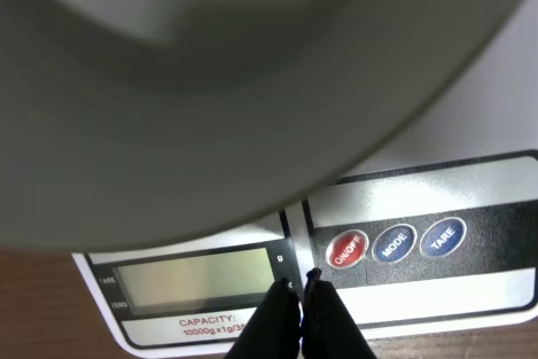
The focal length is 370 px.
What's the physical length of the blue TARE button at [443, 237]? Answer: 0.015 m.
